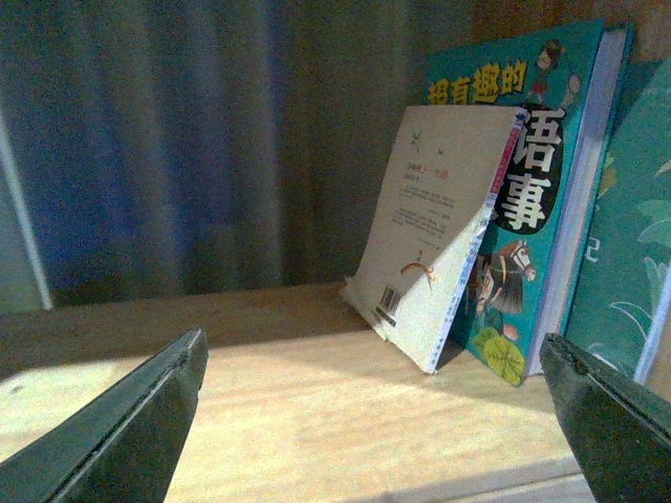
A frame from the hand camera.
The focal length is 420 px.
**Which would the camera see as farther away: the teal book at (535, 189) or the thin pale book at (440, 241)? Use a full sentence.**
Depth comparison of the teal book at (535, 189) and the thin pale book at (440, 241): the farther is the thin pale book.

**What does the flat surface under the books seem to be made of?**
It seems to be made of wood.

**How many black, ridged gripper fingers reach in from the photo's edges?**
There are two black gripper fingers.

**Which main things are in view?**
books, flat surface, dark backdrop, gripper fingers

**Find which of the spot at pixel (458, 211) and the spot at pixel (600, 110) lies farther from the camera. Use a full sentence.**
Between the spot at pixel (458, 211) and the spot at pixel (600, 110), the one lying at greater depth is the spot at pixel (458, 211).

